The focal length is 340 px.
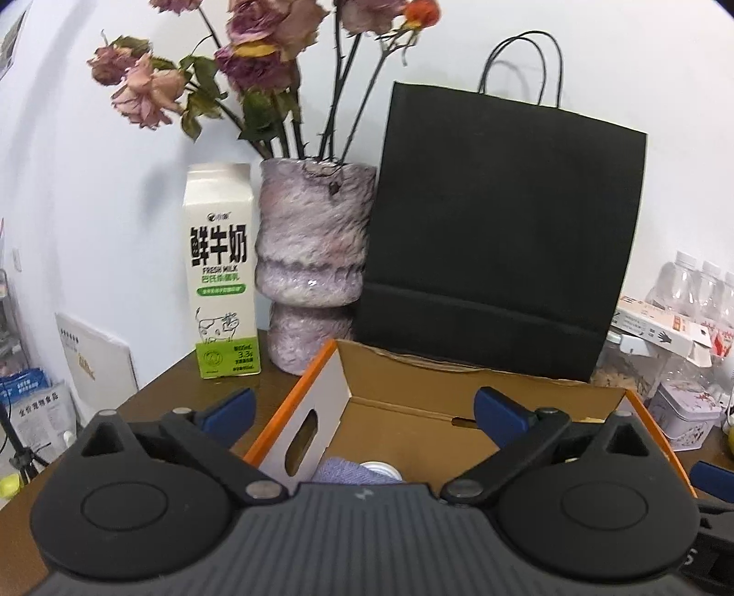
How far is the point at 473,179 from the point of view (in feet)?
0.924

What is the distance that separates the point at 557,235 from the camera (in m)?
0.270

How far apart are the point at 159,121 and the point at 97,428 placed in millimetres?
287

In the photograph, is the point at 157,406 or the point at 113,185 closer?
the point at 157,406

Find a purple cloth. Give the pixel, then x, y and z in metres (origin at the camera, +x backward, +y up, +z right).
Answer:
(349,472), at (-0.238, -0.127, -0.012)

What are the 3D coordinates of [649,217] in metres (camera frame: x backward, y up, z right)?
(-0.324, 0.116, 0.375)

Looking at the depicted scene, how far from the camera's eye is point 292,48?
208 millimetres

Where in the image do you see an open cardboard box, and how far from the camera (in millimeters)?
(321, 399), 289 millimeters

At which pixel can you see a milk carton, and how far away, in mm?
[223,275], 328 mm

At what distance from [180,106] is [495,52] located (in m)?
0.351

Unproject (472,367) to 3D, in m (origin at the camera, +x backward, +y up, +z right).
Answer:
(-0.315, -0.060, 0.103)

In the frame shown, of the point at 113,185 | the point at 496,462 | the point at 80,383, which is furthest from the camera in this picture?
the point at 80,383

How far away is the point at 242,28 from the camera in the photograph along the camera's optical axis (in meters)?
0.183

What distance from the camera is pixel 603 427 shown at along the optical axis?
76 mm

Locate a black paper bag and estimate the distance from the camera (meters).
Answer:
(500, 239), 0.291 meters

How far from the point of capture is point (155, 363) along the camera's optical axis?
0.647 metres

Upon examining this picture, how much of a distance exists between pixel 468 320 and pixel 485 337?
2.4 centimetres

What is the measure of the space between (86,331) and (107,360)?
10.5 cm

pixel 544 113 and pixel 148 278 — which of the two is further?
pixel 148 278

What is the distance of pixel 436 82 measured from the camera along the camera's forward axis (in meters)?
0.347

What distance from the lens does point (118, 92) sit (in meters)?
0.195
